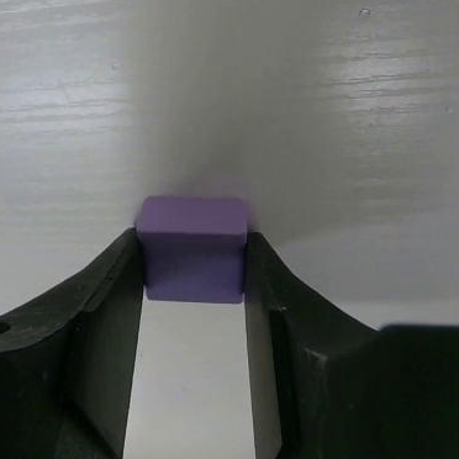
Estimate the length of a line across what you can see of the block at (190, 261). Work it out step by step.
Real size ≈ 3.1 cm
Edge pixels: (189, 301), (193, 198)
Apparent size = √((193 − 189)² + (301 − 198)²) = 103 px
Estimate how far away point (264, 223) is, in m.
0.144
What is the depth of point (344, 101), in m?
0.119
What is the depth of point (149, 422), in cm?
21.8
